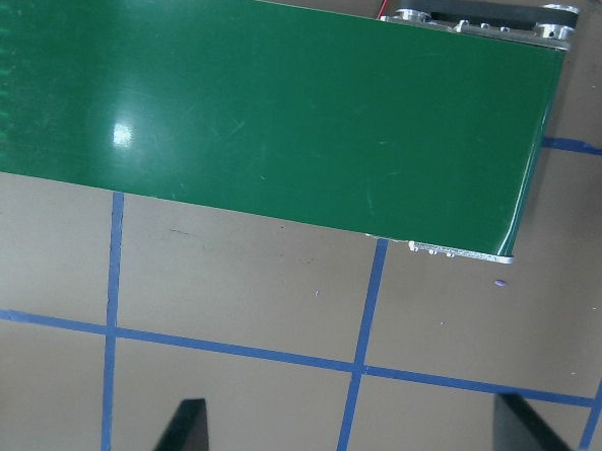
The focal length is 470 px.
Operator: What is the depth value of the spot at pixel (536, 380)? Round it.
Robot: Roughly 18 inches
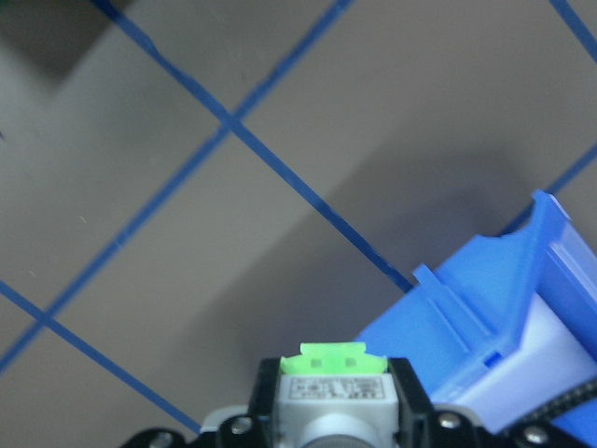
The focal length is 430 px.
Operator: What is the depth value of the spot at pixel (163, 223)? Round it.
Robot: Roughly 15 inches
